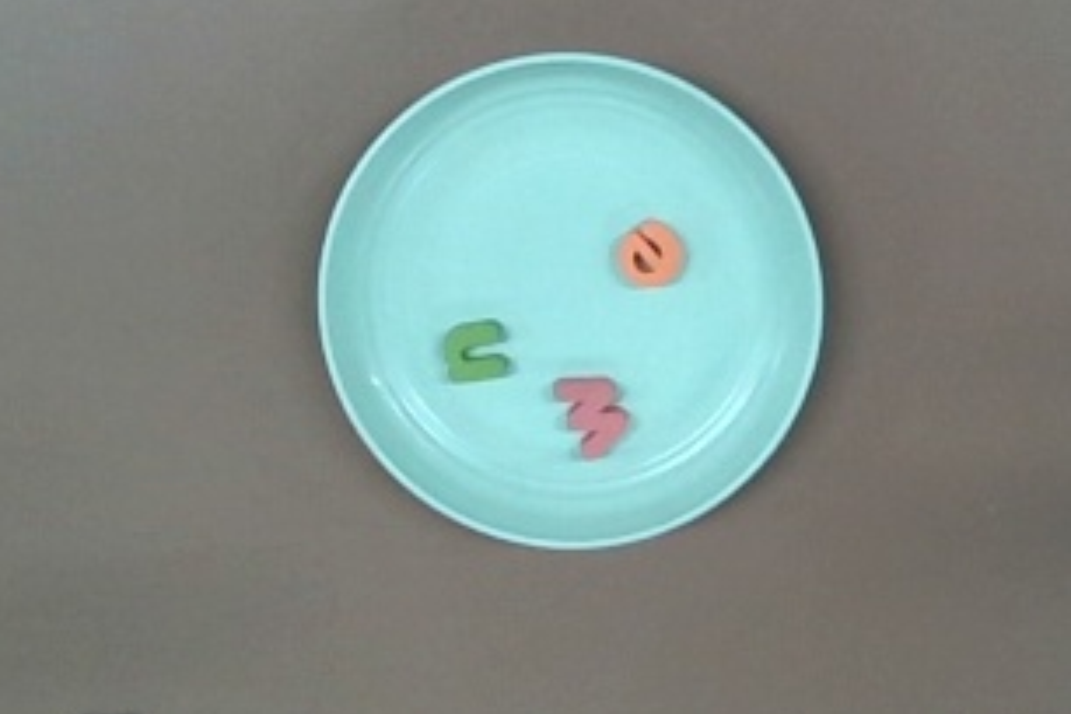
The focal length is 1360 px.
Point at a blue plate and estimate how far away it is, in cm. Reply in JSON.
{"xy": [484, 222], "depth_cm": 55.0}
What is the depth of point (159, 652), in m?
0.591
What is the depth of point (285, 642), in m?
0.589
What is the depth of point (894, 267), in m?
0.554
